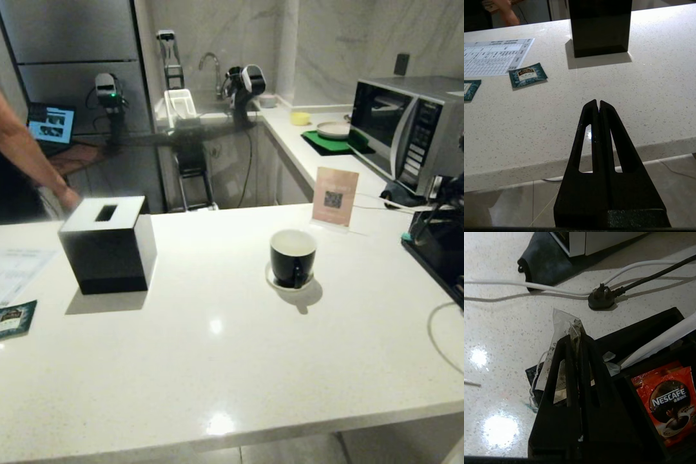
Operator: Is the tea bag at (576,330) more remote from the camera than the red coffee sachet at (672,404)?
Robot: No
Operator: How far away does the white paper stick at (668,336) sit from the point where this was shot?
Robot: 21.0 centimetres
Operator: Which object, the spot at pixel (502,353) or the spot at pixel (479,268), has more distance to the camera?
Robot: The spot at pixel (479,268)
